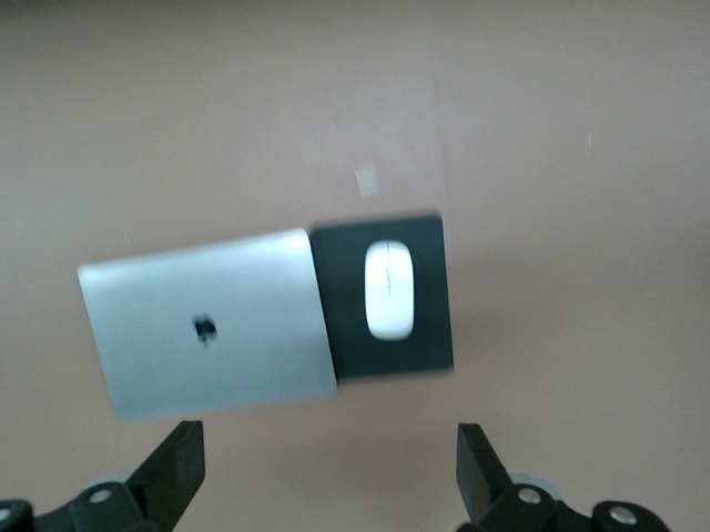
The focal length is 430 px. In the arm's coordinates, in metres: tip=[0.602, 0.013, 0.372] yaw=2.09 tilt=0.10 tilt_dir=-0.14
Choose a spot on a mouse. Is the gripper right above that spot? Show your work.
Mouse: pixel (388, 257)
Spot straight below the gripper: (369, 269)
Gap right in the image ~ 0.023 m
Gap up in the image ~ 0.014 m
Image right, in the arm's axes = (cos(yaw), sin(yaw)) = (cos(2.09), sin(2.09)) = (-0.496, 0.868)
Image up, in the arm's axes = (-sin(yaw), cos(yaw)) = (-0.868, -0.496)
Move = gap right * image right + gap up * image up = 0.023 * (-0.496, 0.868) + 0.014 * (-0.868, -0.496) = (-0.024, 0.013) m
Target = tip + move = (0.602, 0.013) + (-0.024, 0.013) = (0.578, 0.026) m
Length of the move = sqrt((-0.024)**2 + 0.013**2) = 0.027 m
Lined up (within 0.02 m)? 0.027 >= 0.02, so no
